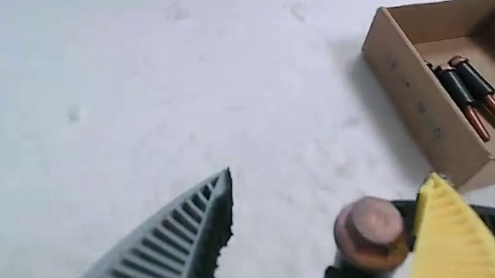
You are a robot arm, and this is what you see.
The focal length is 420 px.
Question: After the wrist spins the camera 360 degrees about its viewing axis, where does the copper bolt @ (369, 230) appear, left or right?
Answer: right

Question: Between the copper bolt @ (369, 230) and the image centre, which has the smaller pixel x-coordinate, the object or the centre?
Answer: the centre

